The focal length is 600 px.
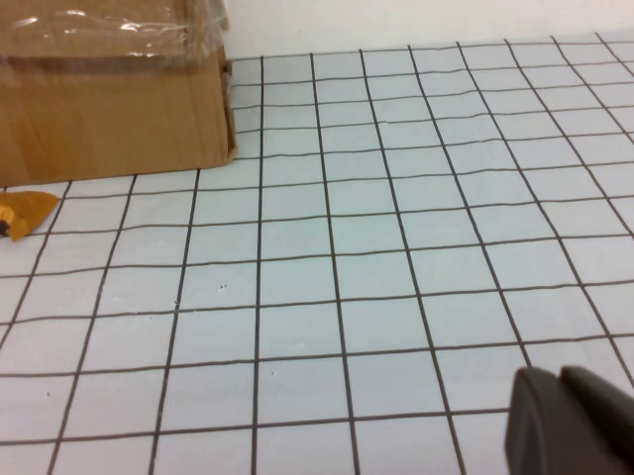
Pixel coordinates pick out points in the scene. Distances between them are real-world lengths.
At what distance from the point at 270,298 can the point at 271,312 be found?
0.012m

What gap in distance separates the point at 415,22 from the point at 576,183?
0.858 feet

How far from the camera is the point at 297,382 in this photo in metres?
0.327

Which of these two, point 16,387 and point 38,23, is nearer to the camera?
point 16,387

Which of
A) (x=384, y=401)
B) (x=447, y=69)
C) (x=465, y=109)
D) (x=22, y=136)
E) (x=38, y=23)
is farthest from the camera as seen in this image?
(x=447, y=69)

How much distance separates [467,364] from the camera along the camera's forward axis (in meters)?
0.334

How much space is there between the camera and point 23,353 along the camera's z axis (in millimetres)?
343

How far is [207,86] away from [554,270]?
263 mm

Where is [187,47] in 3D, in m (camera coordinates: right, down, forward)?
(-0.081, -0.130, 0.386)

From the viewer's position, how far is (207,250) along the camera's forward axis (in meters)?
0.405

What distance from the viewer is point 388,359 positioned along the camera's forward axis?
1.105 ft

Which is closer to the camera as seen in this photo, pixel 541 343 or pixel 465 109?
pixel 541 343

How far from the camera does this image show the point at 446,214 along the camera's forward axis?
0.430 meters

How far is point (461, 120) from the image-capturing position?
52.3 centimetres

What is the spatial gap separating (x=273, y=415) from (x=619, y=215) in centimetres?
28.3

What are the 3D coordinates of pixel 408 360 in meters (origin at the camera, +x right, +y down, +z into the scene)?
(0.052, 0.061, 0.336)

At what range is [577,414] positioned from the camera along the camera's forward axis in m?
0.095

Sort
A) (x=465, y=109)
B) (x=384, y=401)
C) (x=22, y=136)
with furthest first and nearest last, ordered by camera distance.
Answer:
1. (x=465, y=109)
2. (x=22, y=136)
3. (x=384, y=401)

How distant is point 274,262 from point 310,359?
0.082 m

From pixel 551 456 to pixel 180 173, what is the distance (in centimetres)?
41.9

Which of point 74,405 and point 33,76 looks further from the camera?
point 33,76

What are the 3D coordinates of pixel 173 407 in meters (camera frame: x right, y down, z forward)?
(-0.074, 0.082, 0.317)

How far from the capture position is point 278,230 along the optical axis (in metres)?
0.421
